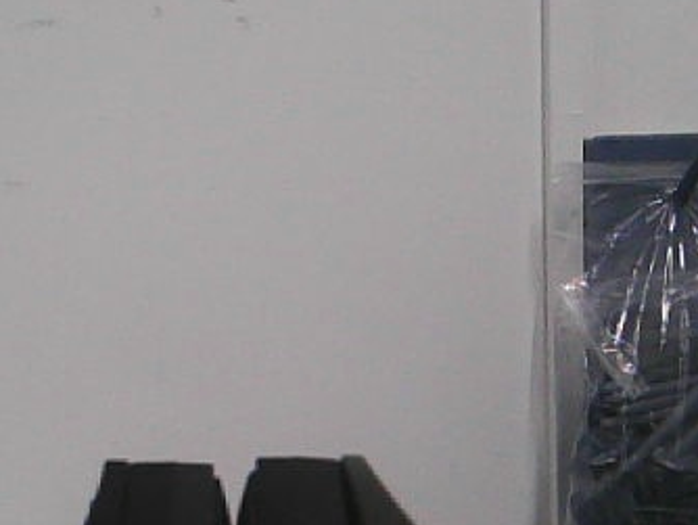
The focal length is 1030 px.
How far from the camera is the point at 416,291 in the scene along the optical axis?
80.7cm

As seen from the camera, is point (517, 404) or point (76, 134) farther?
point (517, 404)

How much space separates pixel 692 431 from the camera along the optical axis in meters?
0.741

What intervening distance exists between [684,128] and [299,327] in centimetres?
32.9

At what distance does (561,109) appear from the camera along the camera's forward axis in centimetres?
81.3

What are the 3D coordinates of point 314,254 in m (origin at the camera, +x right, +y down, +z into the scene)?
(-0.026, -0.006, 0.795)

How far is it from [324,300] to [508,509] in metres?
0.217

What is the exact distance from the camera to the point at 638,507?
28.65 inches

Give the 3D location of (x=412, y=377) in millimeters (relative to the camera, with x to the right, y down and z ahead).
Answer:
(49, 90, 809)

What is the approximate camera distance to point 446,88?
0.807m

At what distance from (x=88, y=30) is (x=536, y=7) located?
0.341m

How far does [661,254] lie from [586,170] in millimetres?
81

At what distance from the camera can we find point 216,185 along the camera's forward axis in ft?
2.567

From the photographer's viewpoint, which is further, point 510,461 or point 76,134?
point 510,461

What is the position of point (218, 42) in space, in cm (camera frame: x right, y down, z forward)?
(-9.8, -16.7, 78.0)

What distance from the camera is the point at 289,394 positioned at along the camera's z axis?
2.606ft

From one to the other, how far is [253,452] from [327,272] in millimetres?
149

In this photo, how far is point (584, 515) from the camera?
28.84 inches

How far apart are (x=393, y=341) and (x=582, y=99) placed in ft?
0.768

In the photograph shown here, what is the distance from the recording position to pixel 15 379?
0.763m
